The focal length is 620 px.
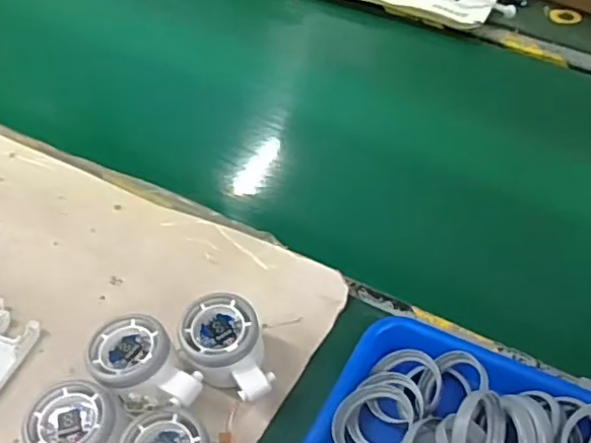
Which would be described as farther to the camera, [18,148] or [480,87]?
[480,87]

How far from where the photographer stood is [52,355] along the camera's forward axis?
1.644ft

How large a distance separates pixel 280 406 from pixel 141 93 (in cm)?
85.4

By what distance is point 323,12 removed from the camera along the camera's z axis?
2.861ft

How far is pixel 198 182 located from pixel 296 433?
78.8 centimetres

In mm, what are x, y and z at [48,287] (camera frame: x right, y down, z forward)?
(-203, 59, 540)

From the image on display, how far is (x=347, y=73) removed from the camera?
2.951 feet

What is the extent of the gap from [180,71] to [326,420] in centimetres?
82.6

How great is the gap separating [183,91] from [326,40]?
34.0cm

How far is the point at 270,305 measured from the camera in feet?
1.697

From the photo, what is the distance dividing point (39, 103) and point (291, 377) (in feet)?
3.721

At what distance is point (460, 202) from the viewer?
0.840 m

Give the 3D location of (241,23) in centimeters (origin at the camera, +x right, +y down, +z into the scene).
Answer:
(-7.2, -28.1, 97.1)

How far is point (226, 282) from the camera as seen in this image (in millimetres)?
534

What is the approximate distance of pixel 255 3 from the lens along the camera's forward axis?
935mm

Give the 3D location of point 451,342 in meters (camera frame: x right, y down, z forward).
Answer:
(0.119, 0.093, 0.449)

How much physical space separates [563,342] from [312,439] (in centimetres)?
46.6

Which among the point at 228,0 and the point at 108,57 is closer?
the point at 228,0

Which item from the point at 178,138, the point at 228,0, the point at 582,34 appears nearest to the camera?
the point at 582,34

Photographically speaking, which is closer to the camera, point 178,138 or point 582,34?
point 582,34

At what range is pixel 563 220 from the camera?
29.37 inches

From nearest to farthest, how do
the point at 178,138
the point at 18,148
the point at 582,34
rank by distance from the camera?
the point at 18,148
the point at 582,34
the point at 178,138

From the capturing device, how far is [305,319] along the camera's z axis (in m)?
0.504
